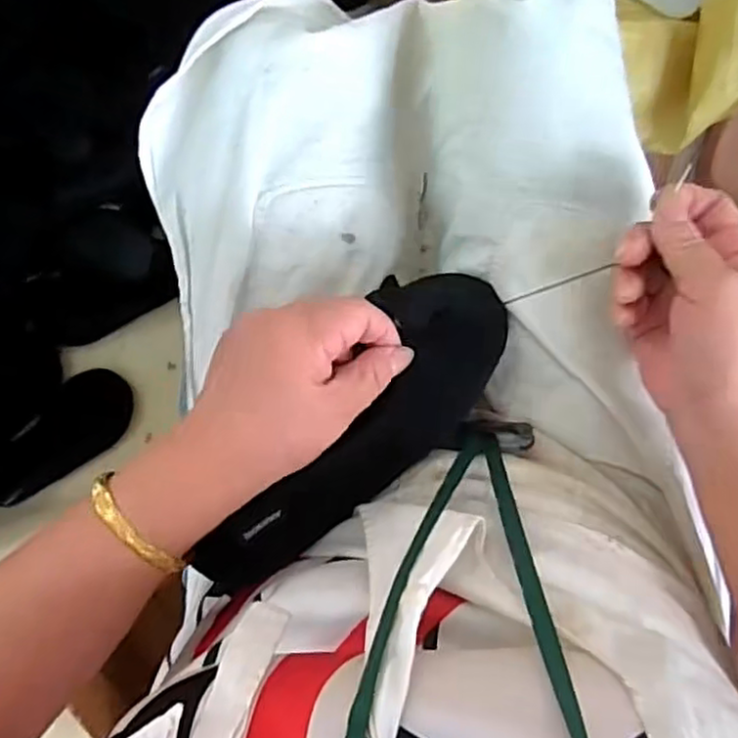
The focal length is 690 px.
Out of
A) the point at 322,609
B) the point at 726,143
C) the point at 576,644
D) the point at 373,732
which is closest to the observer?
the point at 373,732

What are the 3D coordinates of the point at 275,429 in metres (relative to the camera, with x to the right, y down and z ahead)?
(-0.044, 0.029, 0.328)

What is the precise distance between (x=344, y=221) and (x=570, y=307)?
0.150 m

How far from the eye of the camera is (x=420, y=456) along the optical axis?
39.9 cm

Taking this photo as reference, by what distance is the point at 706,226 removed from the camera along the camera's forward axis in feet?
1.145

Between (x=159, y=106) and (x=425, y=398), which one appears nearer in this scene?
(x=425, y=398)

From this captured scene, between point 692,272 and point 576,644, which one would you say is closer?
point 576,644

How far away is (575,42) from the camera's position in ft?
1.283

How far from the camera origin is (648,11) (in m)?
0.629

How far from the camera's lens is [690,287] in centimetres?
32.5

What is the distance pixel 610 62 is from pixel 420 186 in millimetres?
145

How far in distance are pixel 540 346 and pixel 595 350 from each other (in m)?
0.033

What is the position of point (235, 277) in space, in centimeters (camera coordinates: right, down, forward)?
(-8.2, -5.6, 43.1)

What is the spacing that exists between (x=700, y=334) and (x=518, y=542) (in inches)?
5.28

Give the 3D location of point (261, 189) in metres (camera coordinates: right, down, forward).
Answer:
(-0.065, -0.109, 0.425)

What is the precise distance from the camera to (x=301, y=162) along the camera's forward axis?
42.7 centimetres

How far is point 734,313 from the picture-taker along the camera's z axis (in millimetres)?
314

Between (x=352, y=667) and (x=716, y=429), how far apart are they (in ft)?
0.692

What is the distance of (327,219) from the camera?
43.4 centimetres

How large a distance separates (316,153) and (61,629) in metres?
0.294

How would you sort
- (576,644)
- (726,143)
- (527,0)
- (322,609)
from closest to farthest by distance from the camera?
(576,644) < (322,609) < (527,0) < (726,143)

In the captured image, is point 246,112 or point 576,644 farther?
point 246,112

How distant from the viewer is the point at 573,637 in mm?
258
